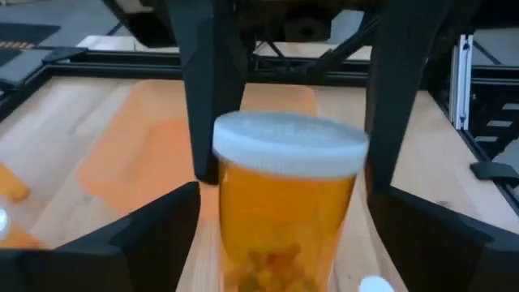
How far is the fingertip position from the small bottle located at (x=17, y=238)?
About 27.0 cm
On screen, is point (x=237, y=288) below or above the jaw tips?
Below
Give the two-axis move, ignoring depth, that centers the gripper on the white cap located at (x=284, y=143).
0.5 cm to the left and 3.6 cm up
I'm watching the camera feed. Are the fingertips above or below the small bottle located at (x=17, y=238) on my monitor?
Above
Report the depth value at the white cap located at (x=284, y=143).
About 6.0 cm
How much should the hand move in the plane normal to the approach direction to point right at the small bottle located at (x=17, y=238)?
23.1 cm to the left and 10.1 cm down
